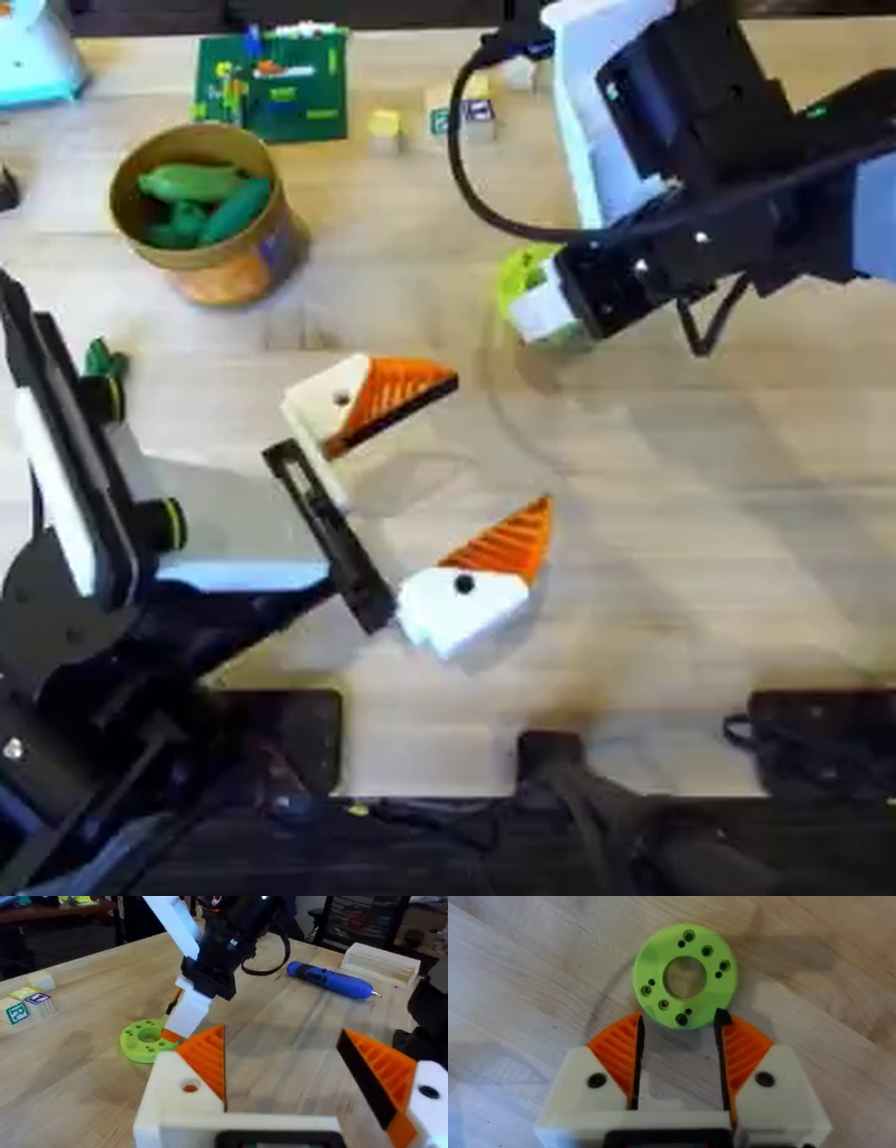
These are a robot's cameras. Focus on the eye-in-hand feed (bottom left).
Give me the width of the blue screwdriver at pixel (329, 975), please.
approximately 0.047 metres
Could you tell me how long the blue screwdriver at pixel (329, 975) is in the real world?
approximately 0.204 metres
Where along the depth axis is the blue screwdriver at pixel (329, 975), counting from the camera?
approximately 0.619 metres
